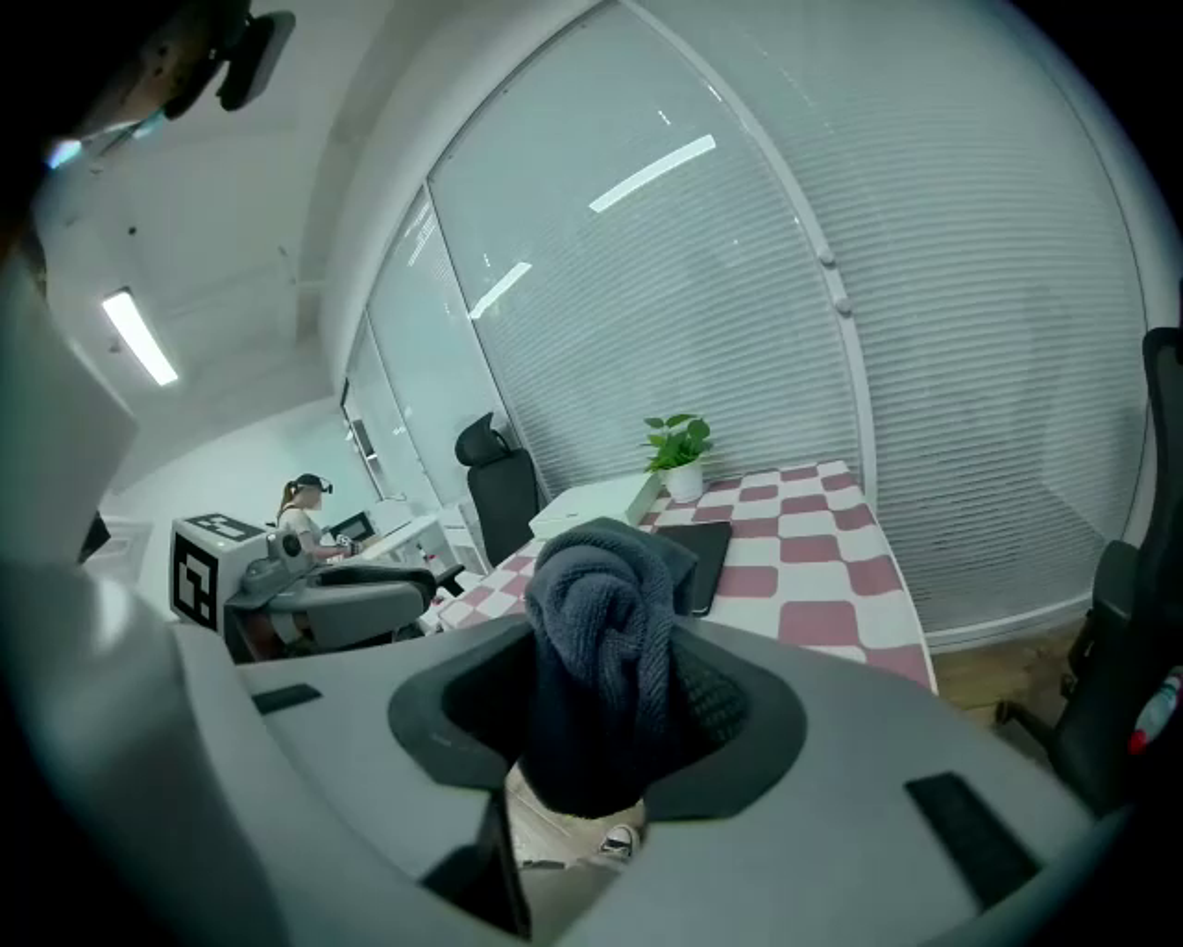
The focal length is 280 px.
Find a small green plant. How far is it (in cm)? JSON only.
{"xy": [679, 444], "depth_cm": 63.3}
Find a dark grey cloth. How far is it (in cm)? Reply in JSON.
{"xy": [605, 590], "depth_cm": 8.8}
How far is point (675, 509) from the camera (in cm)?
65.0
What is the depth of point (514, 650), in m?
0.080
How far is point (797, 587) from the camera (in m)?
0.294
